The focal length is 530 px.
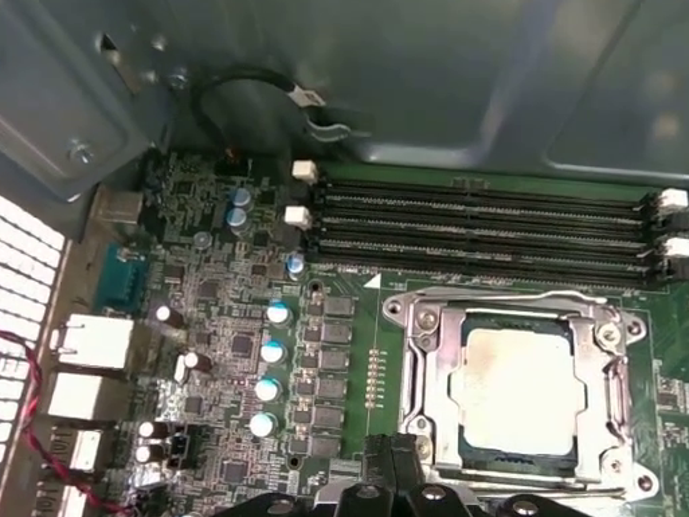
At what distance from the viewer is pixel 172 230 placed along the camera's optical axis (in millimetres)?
230

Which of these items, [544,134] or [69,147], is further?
[544,134]

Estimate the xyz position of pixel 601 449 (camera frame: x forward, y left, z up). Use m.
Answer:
(0.189, -0.092, -0.069)

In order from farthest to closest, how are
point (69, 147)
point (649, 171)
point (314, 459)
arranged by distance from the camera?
point (649, 171) → point (314, 459) → point (69, 147)

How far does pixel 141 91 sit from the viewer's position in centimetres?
17.4

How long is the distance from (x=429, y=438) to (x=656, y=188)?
146 millimetres

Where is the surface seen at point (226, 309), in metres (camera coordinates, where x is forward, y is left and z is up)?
(0.218, 0.048, -0.021)

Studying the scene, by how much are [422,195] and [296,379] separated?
9.2cm

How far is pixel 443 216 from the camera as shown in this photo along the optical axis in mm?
224

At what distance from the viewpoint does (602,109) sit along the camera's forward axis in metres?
0.184

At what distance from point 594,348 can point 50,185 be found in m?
0.200

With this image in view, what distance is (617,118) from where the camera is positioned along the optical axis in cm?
18.8

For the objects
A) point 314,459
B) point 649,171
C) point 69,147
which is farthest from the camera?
point 649,171

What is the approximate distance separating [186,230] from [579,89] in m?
0.163

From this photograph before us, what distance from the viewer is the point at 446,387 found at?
19.8cm

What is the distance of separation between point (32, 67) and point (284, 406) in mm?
138

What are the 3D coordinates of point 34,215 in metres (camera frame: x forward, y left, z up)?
(0.171, 0.099, 0.014)

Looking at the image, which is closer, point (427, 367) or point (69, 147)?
point (69, 147)

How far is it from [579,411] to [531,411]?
0.061 feet

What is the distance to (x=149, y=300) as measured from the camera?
8.66 inches

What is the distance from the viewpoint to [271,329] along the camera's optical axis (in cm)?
21.3

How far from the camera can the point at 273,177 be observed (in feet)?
0.772

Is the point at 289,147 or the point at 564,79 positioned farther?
the point at 289,147
